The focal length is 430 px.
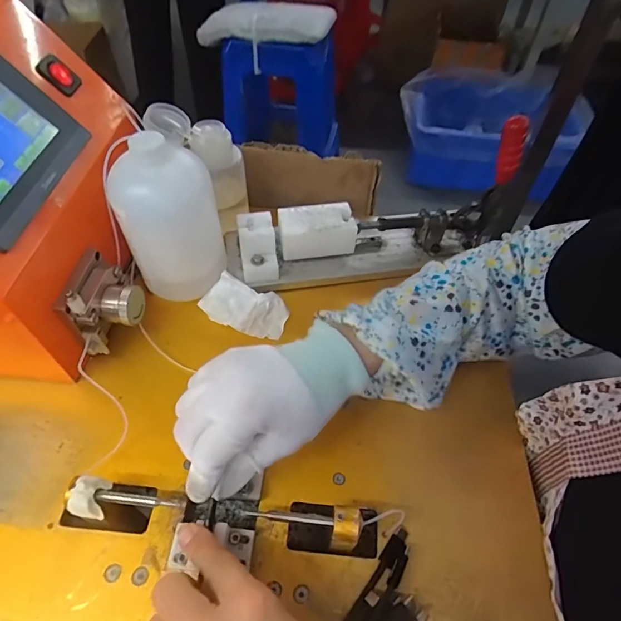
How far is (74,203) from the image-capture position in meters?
0.319

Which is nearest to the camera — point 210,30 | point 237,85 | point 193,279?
point 193,279

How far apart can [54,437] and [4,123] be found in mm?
229

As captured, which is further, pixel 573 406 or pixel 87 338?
pixel 87 338

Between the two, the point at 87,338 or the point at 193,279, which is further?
the point at 193,279

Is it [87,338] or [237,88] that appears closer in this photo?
[87,338]

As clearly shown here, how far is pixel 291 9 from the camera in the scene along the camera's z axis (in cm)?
124.5

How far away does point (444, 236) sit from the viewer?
0.453 meters

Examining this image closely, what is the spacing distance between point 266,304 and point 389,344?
142mm

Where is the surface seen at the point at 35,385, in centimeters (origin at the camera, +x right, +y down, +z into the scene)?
(-22.5, 6.1, 35.1)

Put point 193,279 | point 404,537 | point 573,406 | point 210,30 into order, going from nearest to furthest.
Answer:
point 573,406 < point 404,537 < point 193,279 < point 210,30

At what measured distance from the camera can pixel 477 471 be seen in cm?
31.6

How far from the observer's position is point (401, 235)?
451mm

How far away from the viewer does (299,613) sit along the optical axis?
0.261 m

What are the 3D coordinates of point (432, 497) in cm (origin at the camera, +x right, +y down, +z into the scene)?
(8.6, 13.3, 30.5)

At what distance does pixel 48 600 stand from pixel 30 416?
0.433 ft

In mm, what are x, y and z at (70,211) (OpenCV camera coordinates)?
(-178, -73, 319)

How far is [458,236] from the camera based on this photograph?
453 millimetres

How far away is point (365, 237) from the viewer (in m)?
0.440

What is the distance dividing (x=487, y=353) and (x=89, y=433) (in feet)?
1.057

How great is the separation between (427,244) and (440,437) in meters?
0.199

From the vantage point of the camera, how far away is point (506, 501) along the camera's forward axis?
30.2cm

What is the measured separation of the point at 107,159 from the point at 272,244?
149mm
